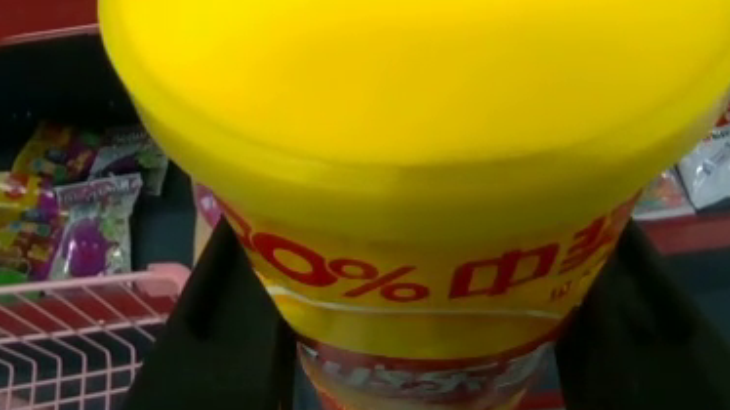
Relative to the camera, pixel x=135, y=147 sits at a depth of 33.2 in.
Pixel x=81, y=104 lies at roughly 34.8 in from the camera.
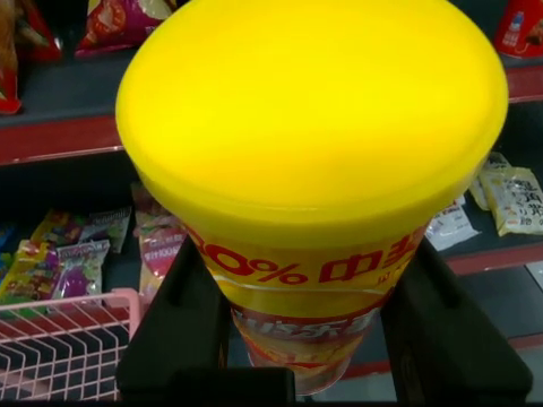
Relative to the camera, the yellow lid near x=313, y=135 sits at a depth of 2.2 in.
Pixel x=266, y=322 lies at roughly 3.3 in from the camera.
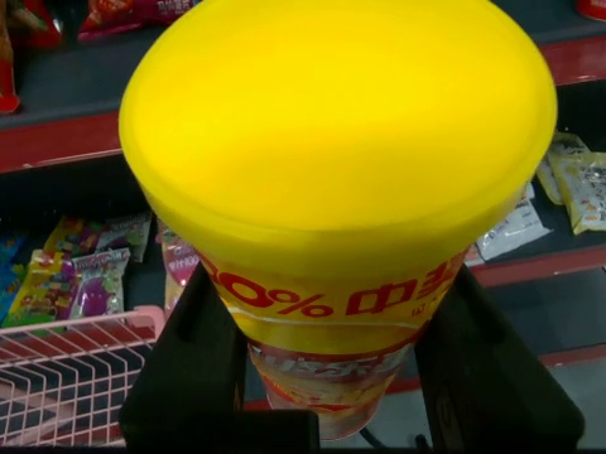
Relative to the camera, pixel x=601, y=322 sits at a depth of 42.1 in.
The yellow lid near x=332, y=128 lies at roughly 2.2 in from the camera.
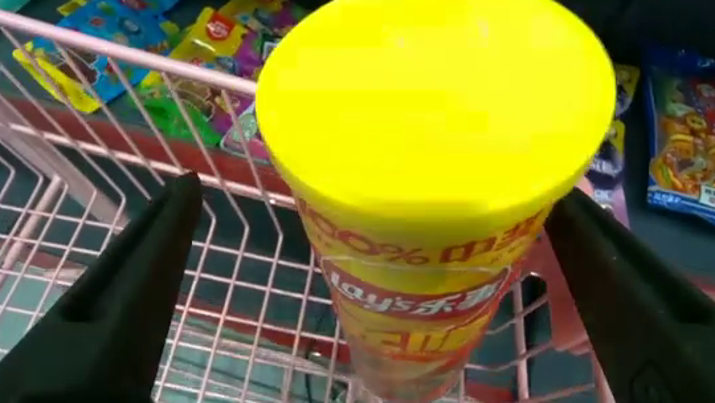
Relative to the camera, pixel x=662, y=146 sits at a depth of 17.9 in.
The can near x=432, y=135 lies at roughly 3.2 in from the camera.
